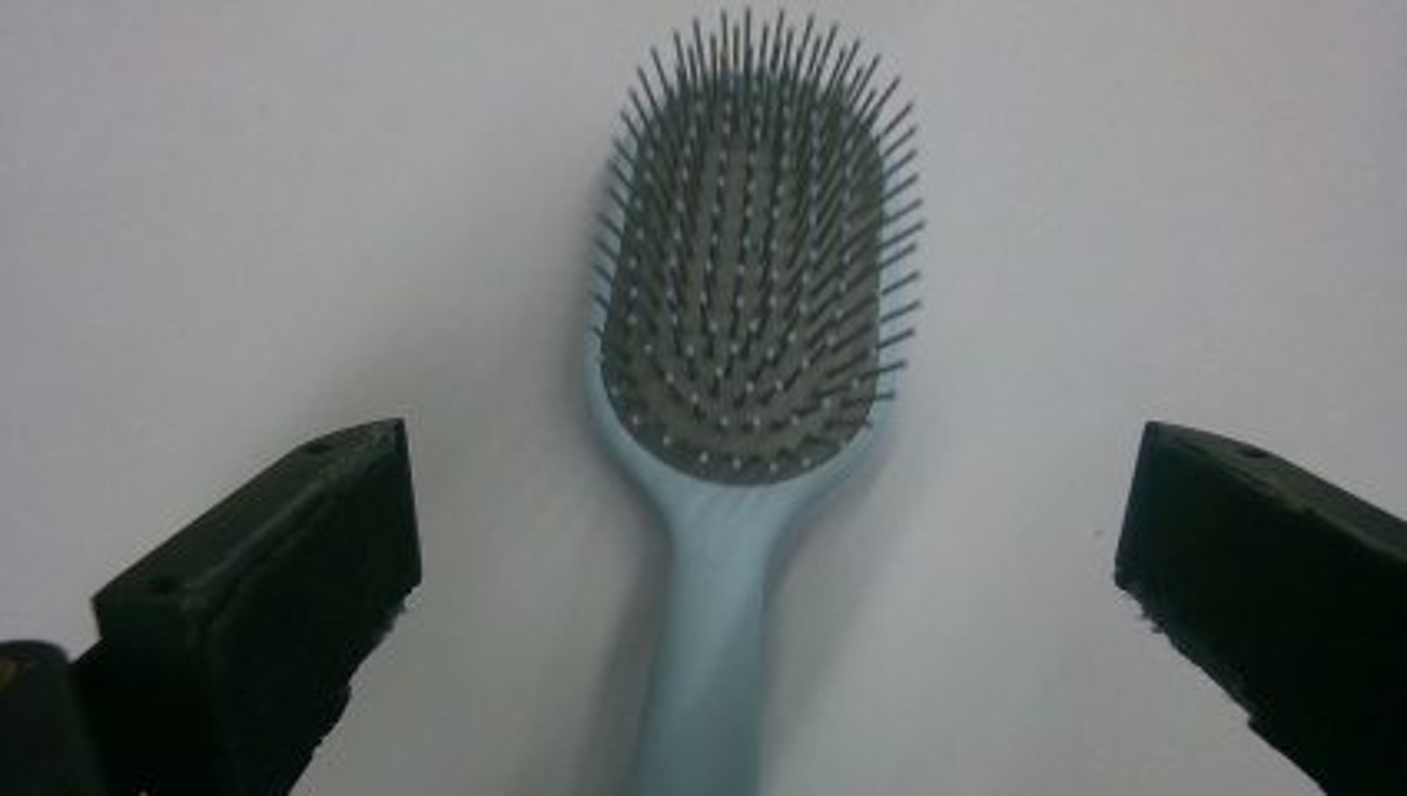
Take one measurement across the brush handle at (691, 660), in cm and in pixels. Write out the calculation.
True size ≈ 2.1 cm
Edges: (654, 659), (760, 664)
Size in the image = sqrt((760 - 654)^2 + (664 - 659)^2) = 106 px
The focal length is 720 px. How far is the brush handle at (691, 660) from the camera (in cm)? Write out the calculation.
Depth = focal length * true size / size in the image = 720 * 2.1 / 106 = 14.3 cm
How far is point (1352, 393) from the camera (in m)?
0.182
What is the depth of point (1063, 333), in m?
0.184
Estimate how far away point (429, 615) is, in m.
0.158
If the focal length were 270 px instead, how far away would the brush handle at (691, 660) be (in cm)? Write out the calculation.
Depth = focal length * true size / size in the image = 270 * 2.1 / 106 = 5.3 cm
